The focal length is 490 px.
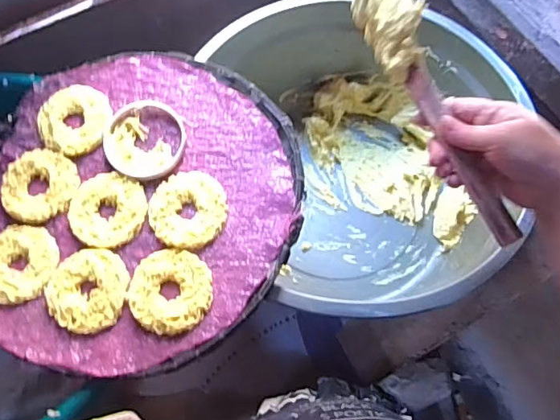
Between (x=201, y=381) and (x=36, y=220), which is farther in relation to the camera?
(x=201, y=381)

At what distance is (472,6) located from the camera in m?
0.646

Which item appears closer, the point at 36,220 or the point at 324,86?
the point at 36,220

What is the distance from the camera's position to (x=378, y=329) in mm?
623

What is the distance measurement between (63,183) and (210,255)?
7.15 inches

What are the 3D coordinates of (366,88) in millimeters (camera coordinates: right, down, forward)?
(130, -182, 738)

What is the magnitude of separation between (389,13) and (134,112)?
0.291 metres

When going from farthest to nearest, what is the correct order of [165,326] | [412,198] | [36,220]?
[412,198]
[36,220]
[165,326]

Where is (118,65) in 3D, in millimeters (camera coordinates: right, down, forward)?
(-188, -168, 566)

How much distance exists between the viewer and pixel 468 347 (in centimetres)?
128.9

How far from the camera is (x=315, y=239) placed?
0.677 m

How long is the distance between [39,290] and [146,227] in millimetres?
120

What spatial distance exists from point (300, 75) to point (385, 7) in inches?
13.09

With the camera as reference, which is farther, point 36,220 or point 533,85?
point 533,85

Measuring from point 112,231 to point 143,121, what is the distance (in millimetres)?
130

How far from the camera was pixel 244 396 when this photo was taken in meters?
0.610

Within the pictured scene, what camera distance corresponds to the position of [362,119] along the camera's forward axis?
29.85 inches

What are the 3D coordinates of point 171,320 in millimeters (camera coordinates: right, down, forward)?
(-101, 103, 449)

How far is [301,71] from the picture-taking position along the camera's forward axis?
2.409ft

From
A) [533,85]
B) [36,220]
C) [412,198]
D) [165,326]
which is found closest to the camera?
[165,326]

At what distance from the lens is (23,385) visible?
1.749 ft

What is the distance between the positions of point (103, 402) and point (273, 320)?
231mm

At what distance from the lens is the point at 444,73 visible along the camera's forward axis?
0.646 meters
